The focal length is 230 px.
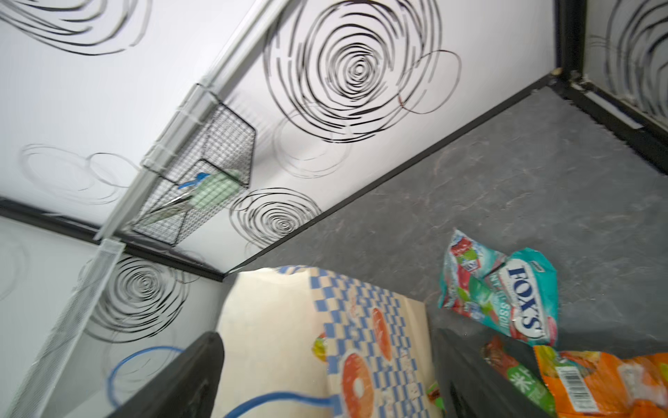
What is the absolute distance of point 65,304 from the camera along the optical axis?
0.650 meters

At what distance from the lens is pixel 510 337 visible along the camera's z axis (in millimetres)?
316

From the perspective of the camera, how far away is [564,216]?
341mm

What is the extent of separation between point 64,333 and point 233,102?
70.8 centimetres

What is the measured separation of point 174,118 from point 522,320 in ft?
2.101

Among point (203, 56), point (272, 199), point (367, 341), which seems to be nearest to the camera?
point (367, 341)

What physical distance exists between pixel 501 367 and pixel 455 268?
0.400 ft

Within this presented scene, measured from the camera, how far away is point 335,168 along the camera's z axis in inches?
24.78

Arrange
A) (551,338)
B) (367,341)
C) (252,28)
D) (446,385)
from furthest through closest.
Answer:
(252,28), (551,338), (367,341), (446,385)

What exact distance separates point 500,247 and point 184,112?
0.604m

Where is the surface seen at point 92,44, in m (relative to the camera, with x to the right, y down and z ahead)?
(-0.391, -0.255, 0.390)

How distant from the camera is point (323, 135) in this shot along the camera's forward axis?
1.832 ft

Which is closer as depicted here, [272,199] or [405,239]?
[405,239]

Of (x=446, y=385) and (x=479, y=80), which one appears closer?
(x=446, y=385)

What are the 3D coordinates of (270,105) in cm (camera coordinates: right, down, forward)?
(-11.9, -20.2, 49.7)

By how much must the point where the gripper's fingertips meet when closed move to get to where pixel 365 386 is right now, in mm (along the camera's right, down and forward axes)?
(35, 95, 108)

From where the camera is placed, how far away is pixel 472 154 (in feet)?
1.569

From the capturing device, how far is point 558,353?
10.70 inches

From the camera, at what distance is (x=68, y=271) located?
0.681 meters

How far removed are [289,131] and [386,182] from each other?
0.880 ft

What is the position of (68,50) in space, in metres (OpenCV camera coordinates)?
(-0.436, -0.248, 0.395)

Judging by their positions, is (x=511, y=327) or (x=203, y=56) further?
(x=203, y=56)

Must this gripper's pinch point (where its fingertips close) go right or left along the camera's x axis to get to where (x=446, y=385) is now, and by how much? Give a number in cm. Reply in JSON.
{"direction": "right", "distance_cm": 4.4}

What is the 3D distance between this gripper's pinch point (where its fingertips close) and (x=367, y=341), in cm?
16.4

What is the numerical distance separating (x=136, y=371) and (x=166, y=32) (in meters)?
0.855

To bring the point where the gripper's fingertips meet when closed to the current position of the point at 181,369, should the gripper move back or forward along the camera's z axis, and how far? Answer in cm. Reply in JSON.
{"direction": "back", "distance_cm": 2.3}

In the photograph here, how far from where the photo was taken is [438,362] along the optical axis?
0.091m
